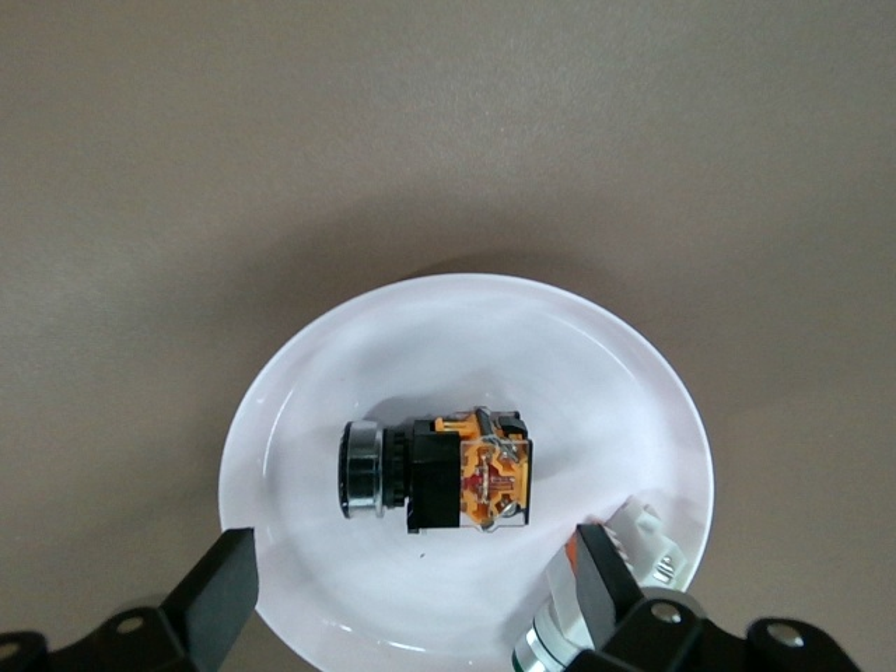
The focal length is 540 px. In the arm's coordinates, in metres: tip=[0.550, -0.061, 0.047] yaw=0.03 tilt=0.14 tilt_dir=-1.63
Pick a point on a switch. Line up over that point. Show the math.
Switch: pixel (437, 472)
Where the gripper would land: (420, 490)
Error right in the picture ~ 0.006 m
Error up in the picture ~ 0.007 m
Picture right, in the arm's axes = (cos(yaw), sin(yaw)) = (cos(0.03), sin(0.03)) = (1.000, 0.030)
Picture up, in the arm's axes = (-sin(yaw), cos(yaw)) = (-0.030, 1.000)
Move = error right * picture right + error up * picture up = 0.006 * (1.000, 0.030) + 0.007 * (-0.030, 1.000) = (0.006, 0.007) m
Goal = tip + move = (0.550, -0.061) + (0.006, 0.007) = (0.556, -0.054) m
Distance to move = sqrt(0.006**2 + 0.007**2) = 0.009 m
Already lined up (within 0.02 m)? 0.009 < 0.02, so yes
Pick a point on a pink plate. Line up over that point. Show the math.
Pink plate: pixel (464, 331)
Where the gripper would land: (420, 490)
Error right in the picture ~ 0.016 m
Error up in the picture ~ 0.051 m
Picture right, in the arm's axes = (cos(yaw), sin(yaw)) = (cos(0.03), sin(0.03)) = (1.000, 0.030)
Picture up, in the arm's axes = (-sin(yaw), cos(yaw)) = (-0.030, 1.000)
Move = error right * picture right + error up * picture up = 0.016 * (1.000, 0.030) + 0.051 * (-0.030, 1.000) = (0.014, 0.051) m
Goal = tip + move = (0.550, -0.061) + (0.014, 0.051) = (0.564, -0.010) m
Distance to move = sqrt(0.014**2 + 0.051**2) = 0.053 m
Already lined up (within 0.02 m)? 0.053 >= 0.02, so no
